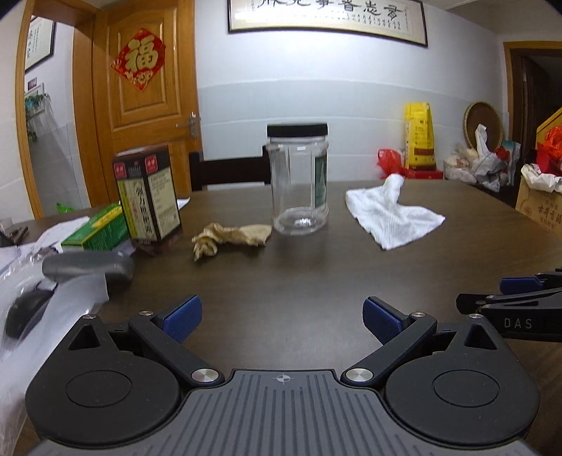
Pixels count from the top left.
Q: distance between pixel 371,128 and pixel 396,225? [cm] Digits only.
179.4
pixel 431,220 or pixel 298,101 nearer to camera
pixel 431,220
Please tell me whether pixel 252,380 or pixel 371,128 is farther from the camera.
pixel 371,128
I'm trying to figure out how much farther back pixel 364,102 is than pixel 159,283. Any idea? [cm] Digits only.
148.1
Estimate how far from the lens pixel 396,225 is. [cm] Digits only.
37.5
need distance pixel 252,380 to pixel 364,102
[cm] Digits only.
212.6
